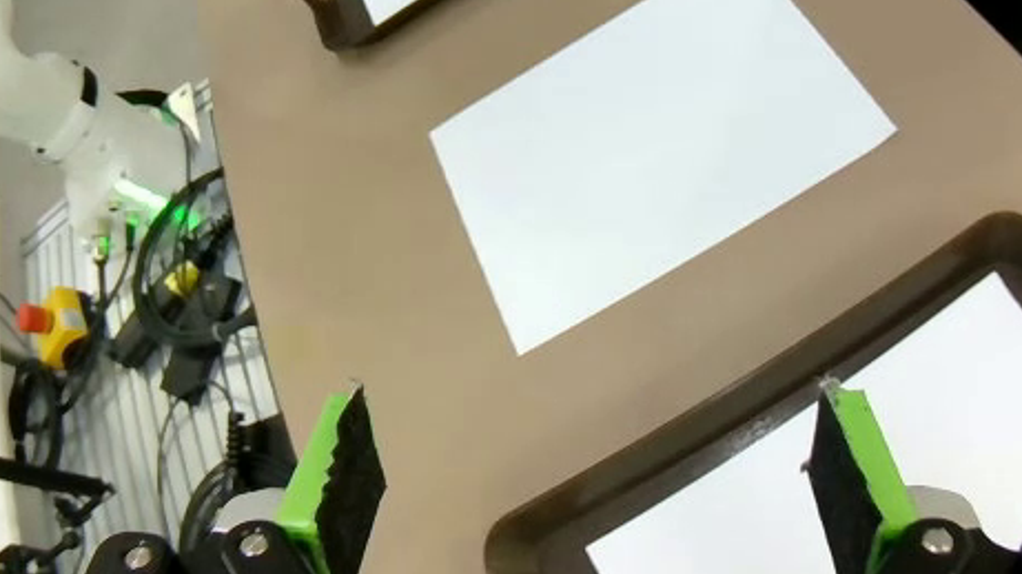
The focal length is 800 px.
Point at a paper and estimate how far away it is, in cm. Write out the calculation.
Position in the image: (703, 105)
Edge pixels: (474, 248), (818, 37)
Size in the image = sqrt((818 - 474)^2 + (248 - 37)^2) = 404 px
True size ≈ 29.4 cm
Distance = focal length * true size / size in the image = 800 * 29.4 / 404 = 58.2 cm
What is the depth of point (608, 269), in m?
0.54
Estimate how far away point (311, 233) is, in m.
0.64
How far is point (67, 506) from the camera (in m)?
0.70
